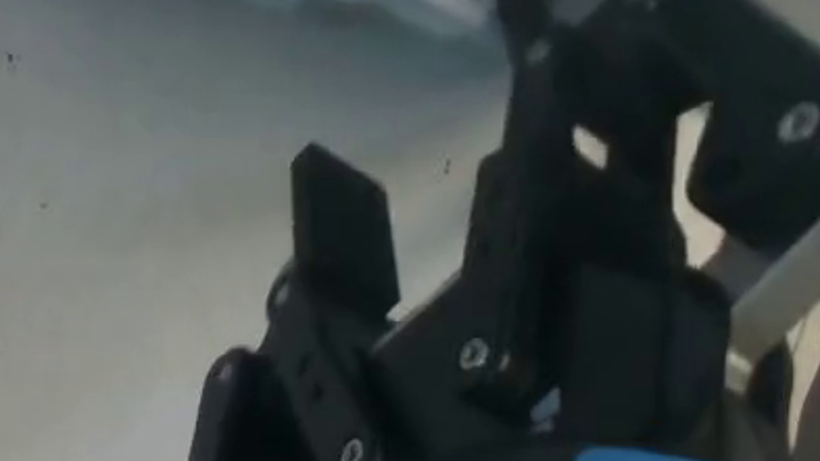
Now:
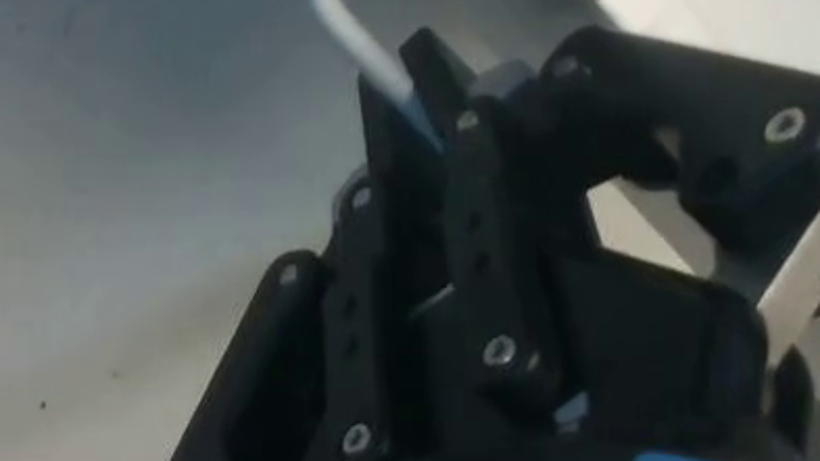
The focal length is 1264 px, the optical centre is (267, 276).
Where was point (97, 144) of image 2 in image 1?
[35, 375]
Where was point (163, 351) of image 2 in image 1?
out of view
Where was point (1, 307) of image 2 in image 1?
out of view
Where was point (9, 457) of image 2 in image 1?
out of view
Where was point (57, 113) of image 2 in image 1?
out of view
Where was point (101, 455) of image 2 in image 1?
out of view
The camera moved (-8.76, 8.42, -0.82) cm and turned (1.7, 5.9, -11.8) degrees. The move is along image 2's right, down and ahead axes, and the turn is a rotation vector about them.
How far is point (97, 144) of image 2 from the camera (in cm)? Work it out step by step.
In image 1: (35, 375)
Lens distortion: small
Corrected for the turn = (35, 375) rotated by (-1.7, -5.9, 11.8) degrees = (-122, 351)
Parallax in x = -122 − 97 = -219 px
Pixels from centre = -122 − 267 = -389 px
Depth = (focal length × move right − pixels from centre × move ahead) / parallax = (1264 × (-8.76) − (-389) × (-0.82)) / (-219) = (-11072.64 − 318.98) / (-219) = -11391.62 / (-219) = 52.0 cm
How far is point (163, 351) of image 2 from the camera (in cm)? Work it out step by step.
In image 1: out of view, so can't triangulate
Depth ≈ 55.9 cm
